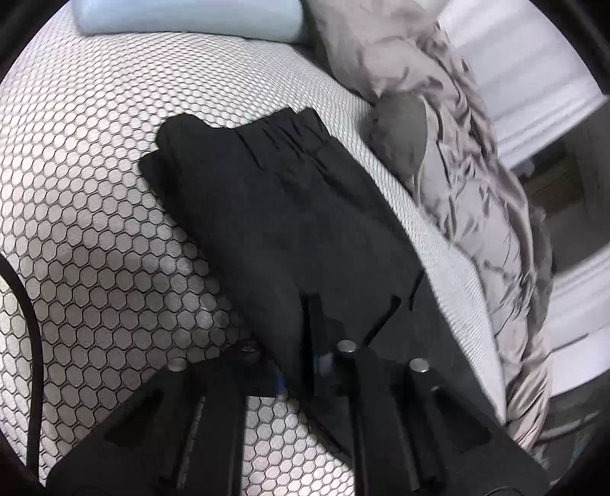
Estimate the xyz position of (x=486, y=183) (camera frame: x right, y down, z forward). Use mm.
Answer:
(405, -124, 369)

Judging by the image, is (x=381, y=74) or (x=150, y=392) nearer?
(x=150, y=392)

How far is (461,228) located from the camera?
1.141ft

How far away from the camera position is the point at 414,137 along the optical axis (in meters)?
0.264

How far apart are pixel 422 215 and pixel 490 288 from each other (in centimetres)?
34.3

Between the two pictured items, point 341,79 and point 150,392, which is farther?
point 341,79

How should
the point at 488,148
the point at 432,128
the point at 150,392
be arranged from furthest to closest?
the point at 488,148 > the point at 432,128 > the point at 150,392

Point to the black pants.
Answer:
[275,213]

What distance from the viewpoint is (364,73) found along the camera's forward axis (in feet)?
0.963

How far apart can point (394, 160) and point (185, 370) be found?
313mm

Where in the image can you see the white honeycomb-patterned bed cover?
(95, 213)

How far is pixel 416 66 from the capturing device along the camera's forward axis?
0.300 m

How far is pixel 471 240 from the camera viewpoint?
369 millimetres

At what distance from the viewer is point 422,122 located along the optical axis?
25.7 cm

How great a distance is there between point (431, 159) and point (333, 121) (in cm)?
15.0

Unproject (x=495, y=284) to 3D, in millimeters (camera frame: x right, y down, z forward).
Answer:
(483, 104, 414)

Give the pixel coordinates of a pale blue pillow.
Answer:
[187, 16]

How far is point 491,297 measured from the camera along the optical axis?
1.376 ft

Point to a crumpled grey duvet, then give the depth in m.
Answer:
(469, 160), 0.354 m

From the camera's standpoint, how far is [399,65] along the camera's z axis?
291mm
